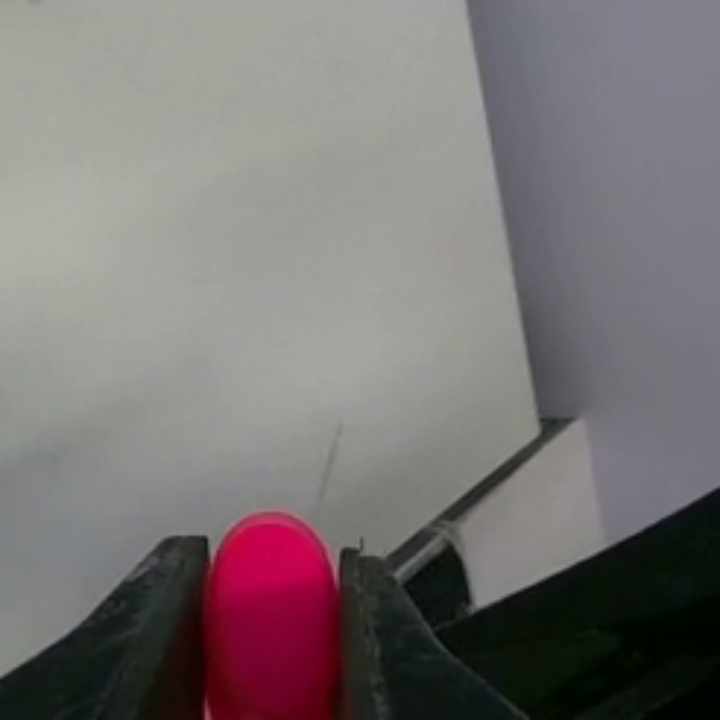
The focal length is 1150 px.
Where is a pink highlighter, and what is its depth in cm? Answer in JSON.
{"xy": [288, 572], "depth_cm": 12.7}
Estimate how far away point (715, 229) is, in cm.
72.0
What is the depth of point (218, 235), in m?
0.54
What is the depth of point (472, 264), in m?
0.73
